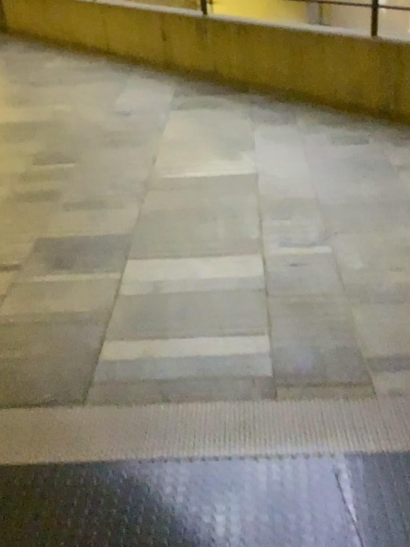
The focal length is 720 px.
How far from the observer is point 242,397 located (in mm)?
2261

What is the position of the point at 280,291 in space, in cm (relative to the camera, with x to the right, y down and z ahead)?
(29, 7, 279)

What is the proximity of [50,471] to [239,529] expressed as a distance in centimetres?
55

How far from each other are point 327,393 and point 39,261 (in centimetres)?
146

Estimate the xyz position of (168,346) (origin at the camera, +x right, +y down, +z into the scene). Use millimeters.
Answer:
(-125, 249, 2529)

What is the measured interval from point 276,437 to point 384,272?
105 centimetres

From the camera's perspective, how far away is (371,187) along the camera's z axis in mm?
3615

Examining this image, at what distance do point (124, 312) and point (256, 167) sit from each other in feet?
5.04

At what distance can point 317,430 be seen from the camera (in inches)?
82.7

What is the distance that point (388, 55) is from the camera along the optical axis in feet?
15.1

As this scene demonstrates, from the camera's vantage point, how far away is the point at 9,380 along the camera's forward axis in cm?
242

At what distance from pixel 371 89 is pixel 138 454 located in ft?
11.3

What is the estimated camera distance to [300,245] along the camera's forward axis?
3117 mm

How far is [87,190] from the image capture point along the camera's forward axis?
150 inches

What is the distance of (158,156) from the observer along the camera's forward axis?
4.19 m

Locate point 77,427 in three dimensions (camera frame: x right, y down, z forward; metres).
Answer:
(-0.37, 0.44, 2.16)

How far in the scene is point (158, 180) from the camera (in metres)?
3.87
